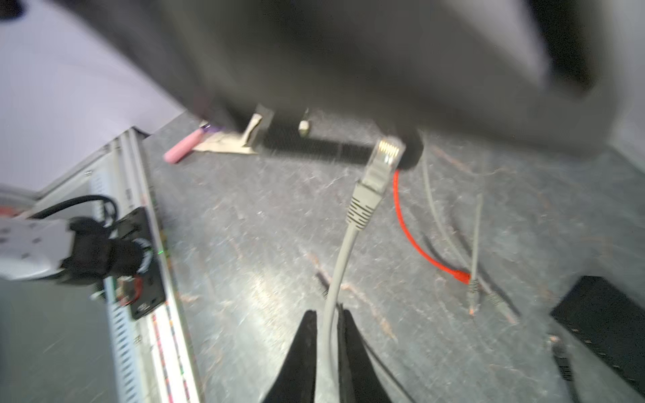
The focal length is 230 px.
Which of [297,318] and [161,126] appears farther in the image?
[161,126]

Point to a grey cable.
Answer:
[340,258]

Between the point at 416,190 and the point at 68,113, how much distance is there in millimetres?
724

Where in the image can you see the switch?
(607, 324)

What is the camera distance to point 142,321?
40.5cm

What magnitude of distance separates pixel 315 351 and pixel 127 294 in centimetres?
51.0

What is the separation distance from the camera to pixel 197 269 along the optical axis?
413 millimetres

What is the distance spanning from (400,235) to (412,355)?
0.495 feet

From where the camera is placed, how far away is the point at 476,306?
307 mm

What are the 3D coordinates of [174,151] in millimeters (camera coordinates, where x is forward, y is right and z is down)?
(479, -320, -85)

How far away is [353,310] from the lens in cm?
33.8

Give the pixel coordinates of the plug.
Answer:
[384,153]

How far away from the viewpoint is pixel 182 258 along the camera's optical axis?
42.7 centimetres

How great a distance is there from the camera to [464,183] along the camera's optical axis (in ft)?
1.170

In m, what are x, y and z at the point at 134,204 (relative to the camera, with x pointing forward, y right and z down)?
(0.487, -0.411, 0.021)

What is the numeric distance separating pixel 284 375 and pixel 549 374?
1.261 feet

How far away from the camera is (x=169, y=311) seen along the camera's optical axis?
402 mm

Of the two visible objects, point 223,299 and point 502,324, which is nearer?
point 502,324

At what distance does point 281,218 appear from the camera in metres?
0.405
